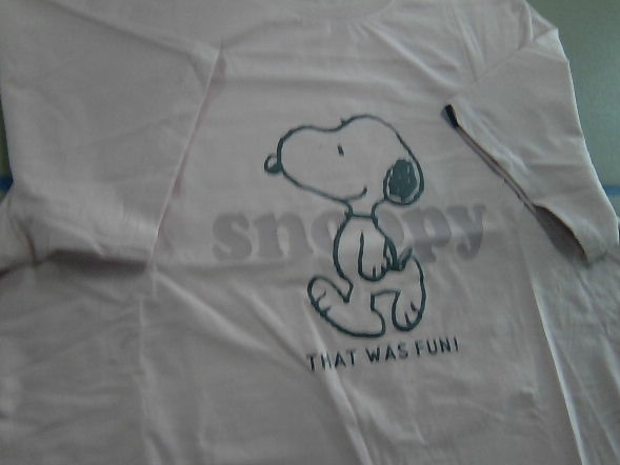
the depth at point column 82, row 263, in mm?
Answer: 293
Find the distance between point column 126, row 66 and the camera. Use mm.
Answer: 342
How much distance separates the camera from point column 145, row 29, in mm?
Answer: 355
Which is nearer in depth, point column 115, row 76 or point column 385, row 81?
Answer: point column 115, row 76
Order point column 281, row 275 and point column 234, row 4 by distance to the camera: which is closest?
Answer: point column 281, row 275
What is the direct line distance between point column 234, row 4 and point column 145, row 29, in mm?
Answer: 74
